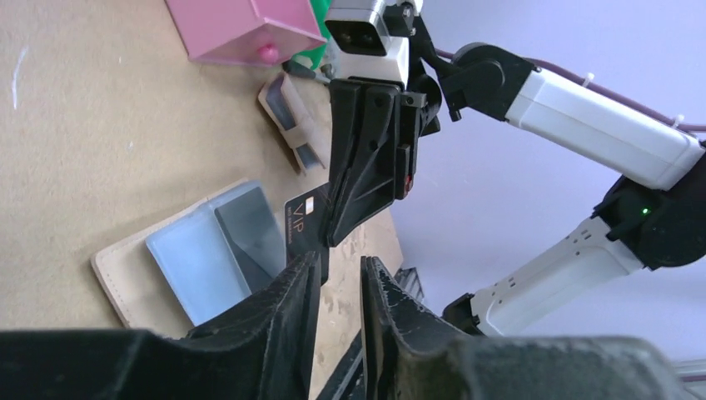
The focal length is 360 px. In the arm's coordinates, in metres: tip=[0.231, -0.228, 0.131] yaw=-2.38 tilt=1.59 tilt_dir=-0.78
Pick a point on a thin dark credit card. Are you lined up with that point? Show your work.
Thin dark credit card: pixel (307, 207)
Going straight down, the gripper lands at: (131, 321)
Error right in the image: about 0.036 m
Error up in the image: about 0.081 m
Image right, in the arm's axes = (cos(yaw), sin(yaw)) = (cos(-2.38), sin(-2.38)) = (-0.724, -0.690)
Image up, in the arm's axes = (-sin(yaw), cos(yaw)) = (0.690, -0.724)
Move = error right * image right + error up * image up = 0.036 * (-0.724, -0.690) + 0.081 * (0.690, -0.724) = (0.030, -0.083) m
Target = tip + move = (0.231, -0.228) + (0.030, -0.083) = (0.261, -0.311) m
Length of the move = sqrt(0.030^2 + (-0.083)^2) = 0.088 m
Lined up (within 0.02 m)? 0.088 >= 0.02, so no
